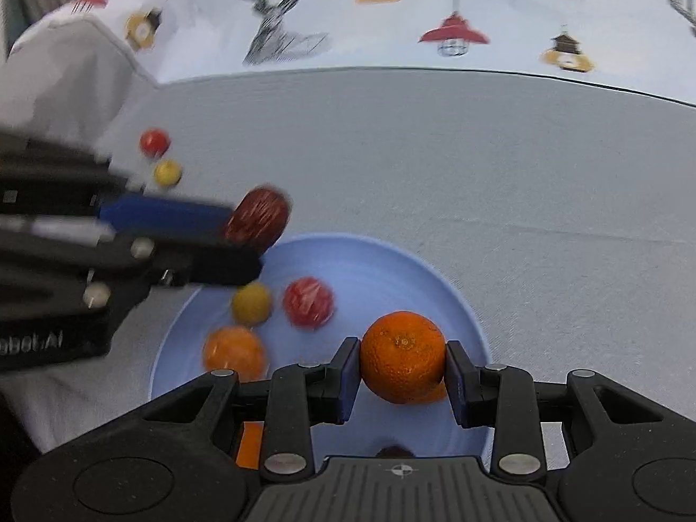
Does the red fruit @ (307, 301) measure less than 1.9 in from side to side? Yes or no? Yes.
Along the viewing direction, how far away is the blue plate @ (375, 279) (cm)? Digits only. 25
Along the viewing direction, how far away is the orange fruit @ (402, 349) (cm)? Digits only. 14
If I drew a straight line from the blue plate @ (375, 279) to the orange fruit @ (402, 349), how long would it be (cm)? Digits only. 11
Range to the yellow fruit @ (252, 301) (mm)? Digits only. 229
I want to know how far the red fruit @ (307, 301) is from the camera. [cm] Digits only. 22
